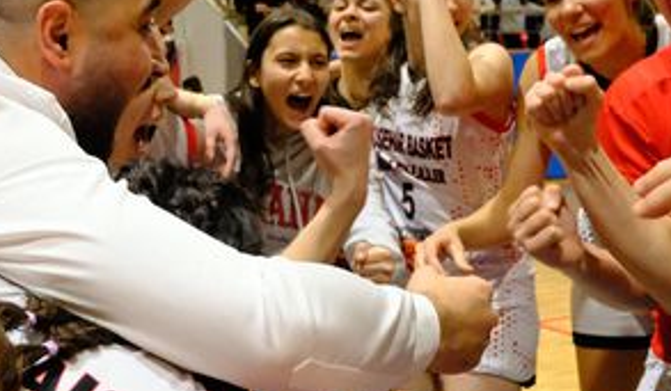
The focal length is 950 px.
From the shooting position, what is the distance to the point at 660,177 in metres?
1.11

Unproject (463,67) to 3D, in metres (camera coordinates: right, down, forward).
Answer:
(0.39, -0.40, 2.92)

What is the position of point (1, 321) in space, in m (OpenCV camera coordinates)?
(-0.38, 0.14, 1.06)

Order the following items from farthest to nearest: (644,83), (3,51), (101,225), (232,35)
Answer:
(232,35)
(644,83)
(3,51)
(101,225)

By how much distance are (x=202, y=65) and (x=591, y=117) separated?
37.2 ft

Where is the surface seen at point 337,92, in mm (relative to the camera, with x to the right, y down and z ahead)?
(7, -394, 3594)

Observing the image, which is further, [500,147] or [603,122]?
[500,147]

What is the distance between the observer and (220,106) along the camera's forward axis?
10.3ft

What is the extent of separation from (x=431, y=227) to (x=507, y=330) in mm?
439

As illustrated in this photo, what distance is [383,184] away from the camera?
334 centimetres

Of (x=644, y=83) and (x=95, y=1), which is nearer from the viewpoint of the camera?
(x=95, y=1)

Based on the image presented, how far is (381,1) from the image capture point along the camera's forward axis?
3.56 meters

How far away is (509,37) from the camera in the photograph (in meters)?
14.0

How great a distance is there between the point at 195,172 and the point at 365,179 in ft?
3.05

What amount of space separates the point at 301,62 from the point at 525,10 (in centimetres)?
1125

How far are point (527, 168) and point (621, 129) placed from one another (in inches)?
29.1

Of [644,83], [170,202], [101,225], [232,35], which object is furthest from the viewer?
[232,35]

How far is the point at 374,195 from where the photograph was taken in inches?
130

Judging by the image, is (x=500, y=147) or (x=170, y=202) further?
(x=500, y=147)

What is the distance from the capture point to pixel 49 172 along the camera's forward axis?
1150mm

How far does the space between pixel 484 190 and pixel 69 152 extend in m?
2.15

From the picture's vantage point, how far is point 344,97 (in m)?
3.54

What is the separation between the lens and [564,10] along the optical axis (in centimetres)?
289
